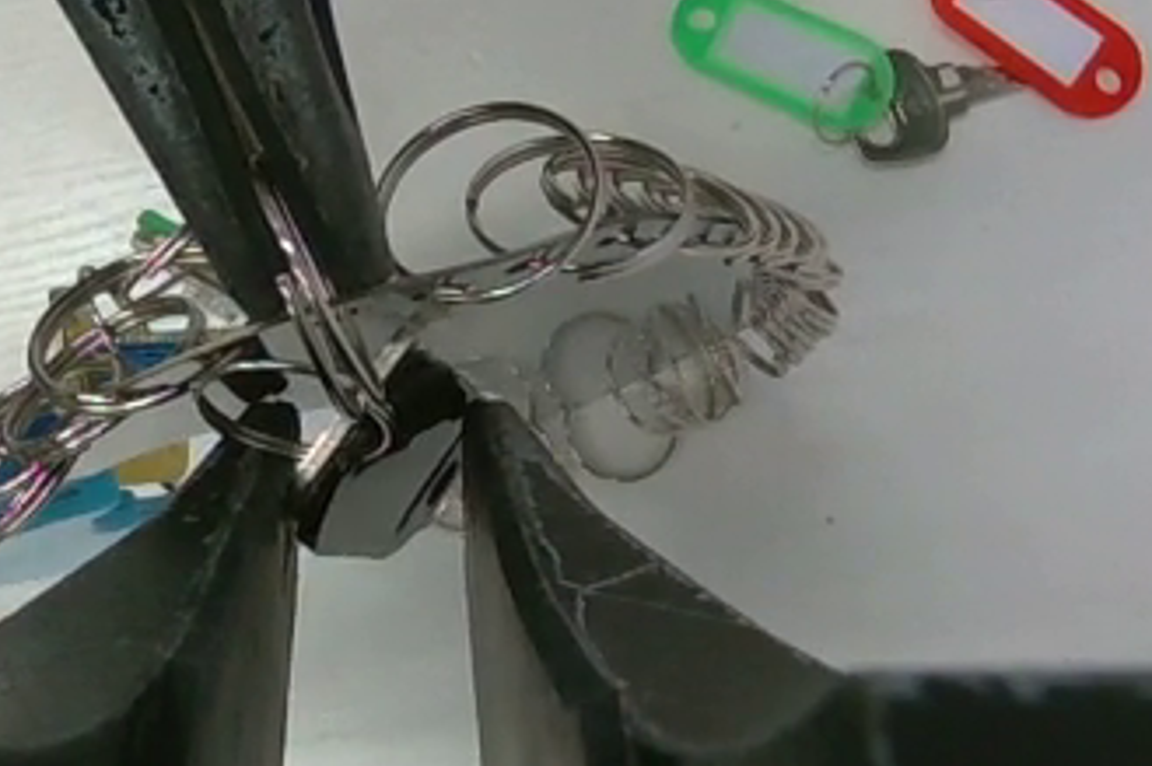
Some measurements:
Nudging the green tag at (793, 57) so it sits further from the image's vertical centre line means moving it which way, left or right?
Right.

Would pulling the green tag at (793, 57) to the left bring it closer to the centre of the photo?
Yes.

